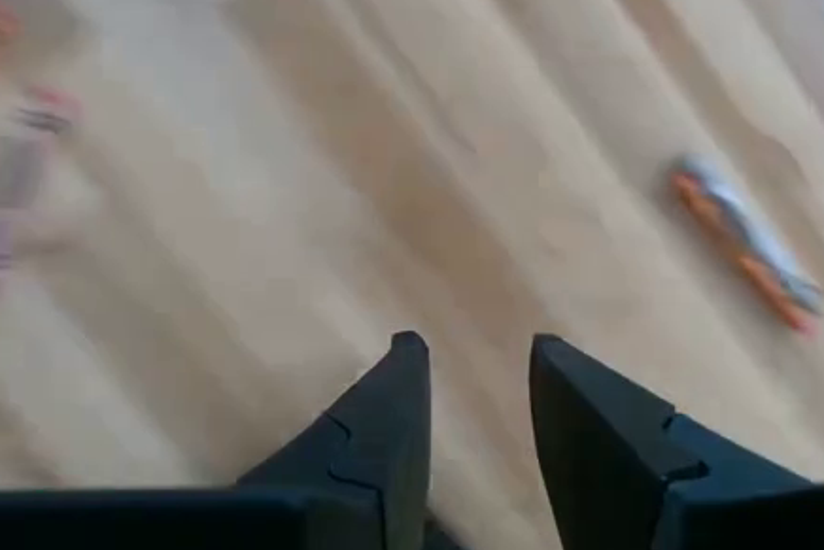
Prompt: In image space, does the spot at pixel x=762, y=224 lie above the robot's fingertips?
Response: Yes.

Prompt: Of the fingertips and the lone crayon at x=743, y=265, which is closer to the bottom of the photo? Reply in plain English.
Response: The fingertips are nearer the bottom of the photo than the lone crayon at x=743, y=265.

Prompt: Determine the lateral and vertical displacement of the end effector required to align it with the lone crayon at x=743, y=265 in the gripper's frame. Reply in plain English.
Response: The in-plane displacement from the gripper axis to the lone crayon at x=743, y=265 amounts to 12.8 centimeters right and 4.3 centimeters down.

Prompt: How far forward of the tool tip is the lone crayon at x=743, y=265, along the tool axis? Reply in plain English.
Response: Ignoring sideways offset, the lone crayon at x=743, y=265 is ahead of the fingertips along the tool axis by 15.5 centimeters.

